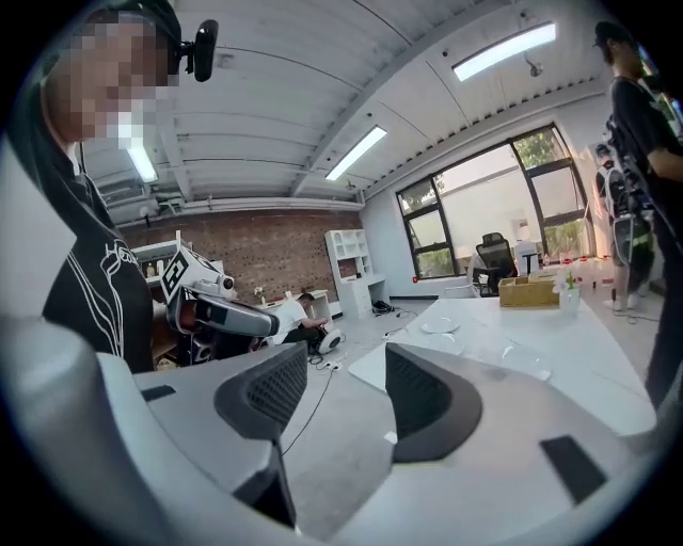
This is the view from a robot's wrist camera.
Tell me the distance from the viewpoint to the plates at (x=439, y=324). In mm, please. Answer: 569
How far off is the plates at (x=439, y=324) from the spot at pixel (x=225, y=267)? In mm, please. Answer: 3166
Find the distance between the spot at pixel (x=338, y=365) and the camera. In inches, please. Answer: 67.3
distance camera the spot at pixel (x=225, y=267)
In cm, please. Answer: 249.4
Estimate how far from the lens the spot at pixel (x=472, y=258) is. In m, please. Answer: 1.707
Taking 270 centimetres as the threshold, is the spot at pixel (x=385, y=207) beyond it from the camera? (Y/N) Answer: Y
